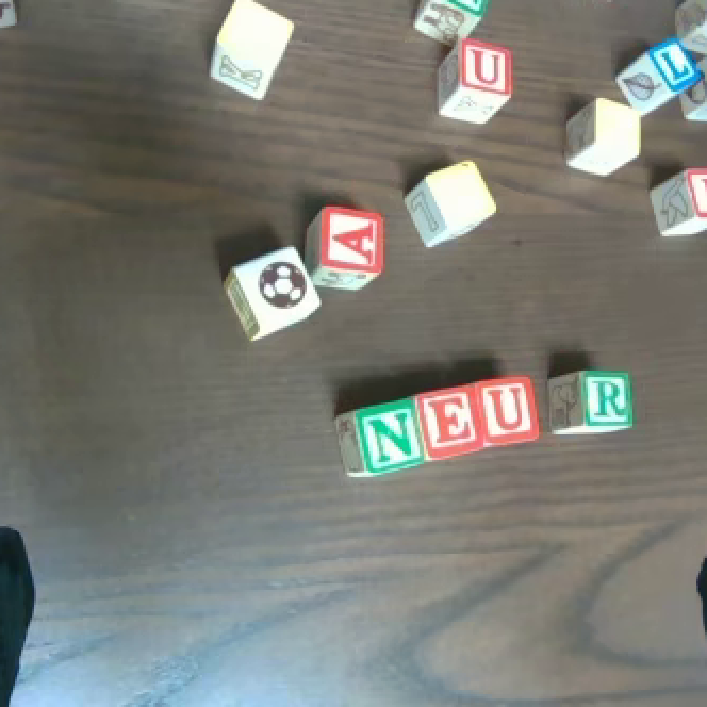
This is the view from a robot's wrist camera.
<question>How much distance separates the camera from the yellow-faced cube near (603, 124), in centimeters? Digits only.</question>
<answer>38.4</answer>
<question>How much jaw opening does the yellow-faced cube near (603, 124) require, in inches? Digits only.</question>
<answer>1.6</answer>
